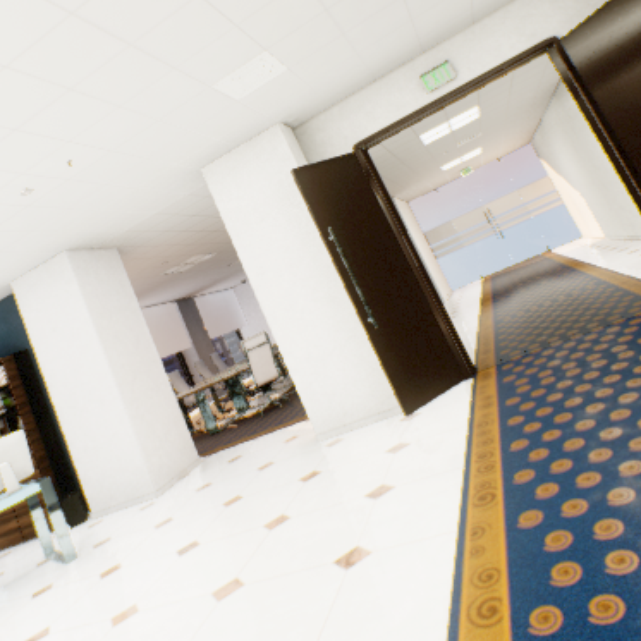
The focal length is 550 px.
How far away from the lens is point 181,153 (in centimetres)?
489

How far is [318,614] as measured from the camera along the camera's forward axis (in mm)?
2595

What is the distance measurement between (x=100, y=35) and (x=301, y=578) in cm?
302

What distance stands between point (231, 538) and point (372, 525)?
3.93 ft

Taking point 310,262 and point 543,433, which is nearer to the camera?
point 543,433

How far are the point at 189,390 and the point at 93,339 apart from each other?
3720 millimetres

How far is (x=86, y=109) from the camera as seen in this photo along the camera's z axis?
3.35 meters

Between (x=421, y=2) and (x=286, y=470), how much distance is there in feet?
13.3

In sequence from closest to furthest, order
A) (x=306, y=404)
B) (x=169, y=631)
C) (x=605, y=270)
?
(x=169, y=631) → (x=306, y=404) → (x=605, y=270)

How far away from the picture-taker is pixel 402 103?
531cm

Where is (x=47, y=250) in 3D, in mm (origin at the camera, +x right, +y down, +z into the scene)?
(-3126, -802, 5888)

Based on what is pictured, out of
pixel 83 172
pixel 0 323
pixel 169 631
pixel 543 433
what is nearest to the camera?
pixel 169 631

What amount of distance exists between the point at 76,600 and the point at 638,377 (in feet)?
13.2

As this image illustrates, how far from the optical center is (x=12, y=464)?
518 cm

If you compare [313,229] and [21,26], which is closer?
[21,26]

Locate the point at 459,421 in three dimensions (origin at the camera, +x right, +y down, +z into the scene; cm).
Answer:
(99, 70, 439)

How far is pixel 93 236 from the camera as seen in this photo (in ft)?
20.2

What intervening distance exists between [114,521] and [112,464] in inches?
25.9

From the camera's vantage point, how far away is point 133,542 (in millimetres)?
4912

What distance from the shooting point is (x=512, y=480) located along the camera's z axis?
10.1 feet

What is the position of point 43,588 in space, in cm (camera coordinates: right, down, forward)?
(-230, 216, 467)

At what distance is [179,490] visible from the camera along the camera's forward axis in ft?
20.1

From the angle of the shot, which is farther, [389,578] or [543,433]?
[543,433]
